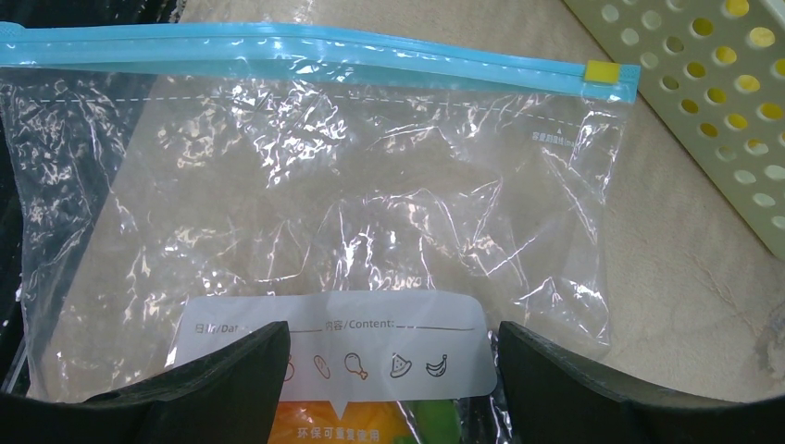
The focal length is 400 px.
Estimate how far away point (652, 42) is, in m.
0.184
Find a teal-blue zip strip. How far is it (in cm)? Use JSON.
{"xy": [85, 48], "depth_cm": 15.3}
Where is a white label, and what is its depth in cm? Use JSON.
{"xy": [391, 346], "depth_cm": 14.2}
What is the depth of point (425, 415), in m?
0.139
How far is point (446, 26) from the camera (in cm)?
20.9
